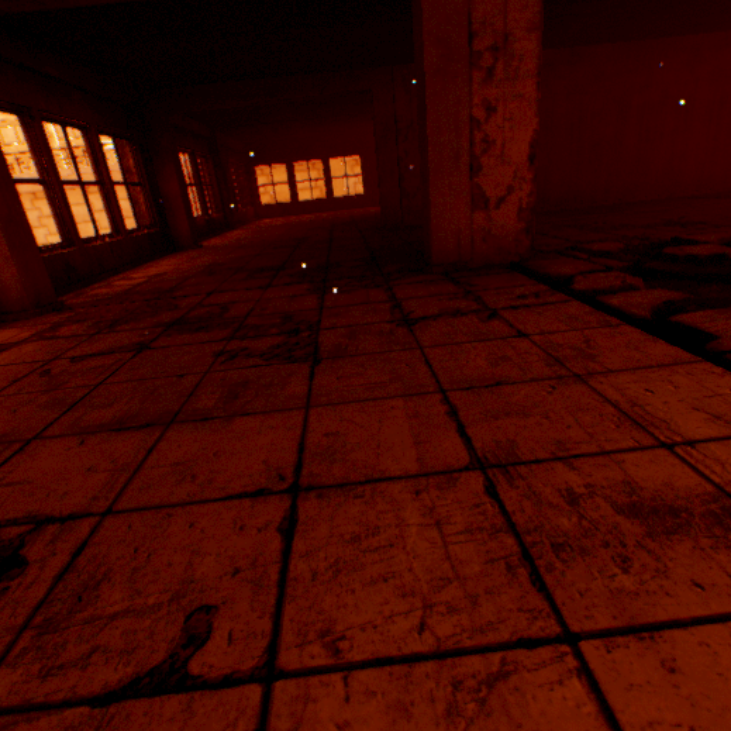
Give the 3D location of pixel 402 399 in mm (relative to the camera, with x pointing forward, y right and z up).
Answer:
(1819, 150, -138)

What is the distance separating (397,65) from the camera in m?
7.91

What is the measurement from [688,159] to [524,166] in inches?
282

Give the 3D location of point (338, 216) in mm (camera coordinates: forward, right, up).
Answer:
(15092, -870, 4921)

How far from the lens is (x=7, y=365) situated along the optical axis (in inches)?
112

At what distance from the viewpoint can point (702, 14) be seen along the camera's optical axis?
22.4 feet

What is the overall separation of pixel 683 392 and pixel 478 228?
2848mm

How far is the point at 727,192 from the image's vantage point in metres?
8.97

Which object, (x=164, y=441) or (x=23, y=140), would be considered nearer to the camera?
(x=164, y=441)

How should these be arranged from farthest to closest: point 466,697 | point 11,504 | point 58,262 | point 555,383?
point 58,262
point 555,383
point 11,504
point 466,697

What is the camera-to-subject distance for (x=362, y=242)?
7.14 m

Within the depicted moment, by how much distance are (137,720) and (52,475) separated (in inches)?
42.0

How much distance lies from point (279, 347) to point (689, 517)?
2069 millimetres

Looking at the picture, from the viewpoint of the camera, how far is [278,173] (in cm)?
3598

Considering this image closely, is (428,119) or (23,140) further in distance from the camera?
(23,140)

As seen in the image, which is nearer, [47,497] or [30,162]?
[47,497]

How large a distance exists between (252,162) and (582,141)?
12684 mm

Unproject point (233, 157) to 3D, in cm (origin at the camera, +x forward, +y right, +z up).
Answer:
(1534, -440, 694)

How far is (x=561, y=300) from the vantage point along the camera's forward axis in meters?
2.93

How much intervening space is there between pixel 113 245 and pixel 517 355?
6.57 metres

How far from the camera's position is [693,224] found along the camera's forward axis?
5.42 metres

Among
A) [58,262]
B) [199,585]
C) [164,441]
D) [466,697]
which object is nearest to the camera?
[466,697]

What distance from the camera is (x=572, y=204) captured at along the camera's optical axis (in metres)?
8.95
